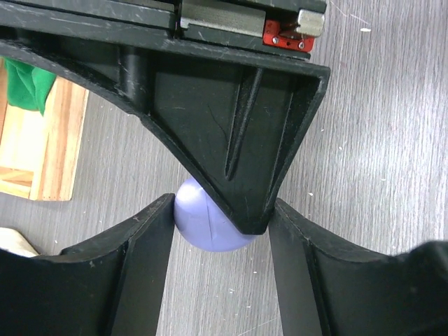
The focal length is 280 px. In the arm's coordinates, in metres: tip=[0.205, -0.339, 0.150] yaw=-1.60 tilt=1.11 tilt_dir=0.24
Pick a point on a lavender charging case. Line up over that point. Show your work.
Lavender charging case: pixel (206, 229)
Going straight down, the gripper lands at: (219, 200)
Error right in the picture ≈ 0.001 m
Error up in the picture ≈ -0.015 m
Picture right, in the arm's axes = (cos(yaw), sin(yaw)) = (cos(-1.60), sin(-1.60)) = (-0.029, -1.000)
Picture up, in the arm's axes = (-sin(yaw), cos(yaw)) = (1.000, -0.029)
Move = error right × picture right + error up × picture up = 0.001 × (-0.029, -1.000) + (-0.015) × (1.000, -0.029) = (-0.015, -0.001) m
New position = tip + move = (0.205, -0.339) + (-0.015, -0.001) = (0.190, -0.340) m
Length of the move = √((-0.015)² + (-0.001)²) = 0.015 m
Lined up to begin with (within 0.02 m)? 0.015 < 0.02, so yes
